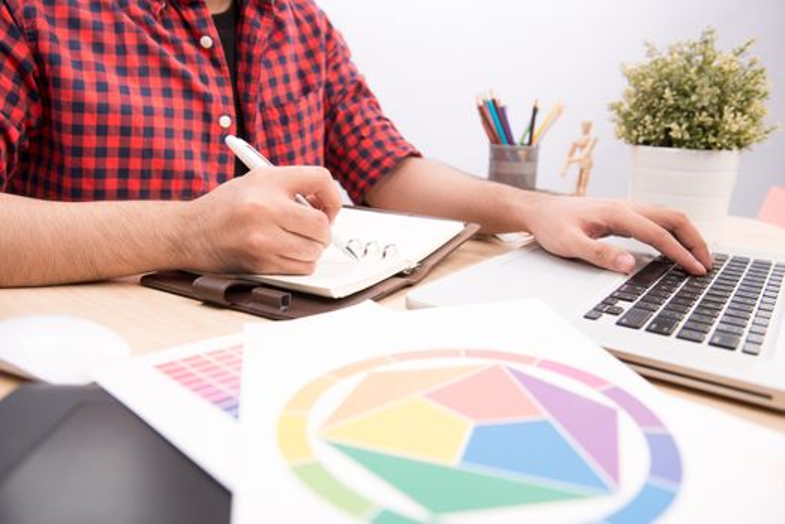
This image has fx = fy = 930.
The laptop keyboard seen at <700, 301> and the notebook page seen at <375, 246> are 9.8 inches apart.
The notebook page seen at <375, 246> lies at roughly 28.7 inches from the camera.
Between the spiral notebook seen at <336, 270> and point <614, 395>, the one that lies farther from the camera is the spiral notebook seen at <336, 270>.
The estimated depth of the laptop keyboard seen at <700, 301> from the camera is 24.5 inches.
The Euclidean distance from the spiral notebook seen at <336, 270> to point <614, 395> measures 10.9 inches.
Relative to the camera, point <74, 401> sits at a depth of 17.7 inches.
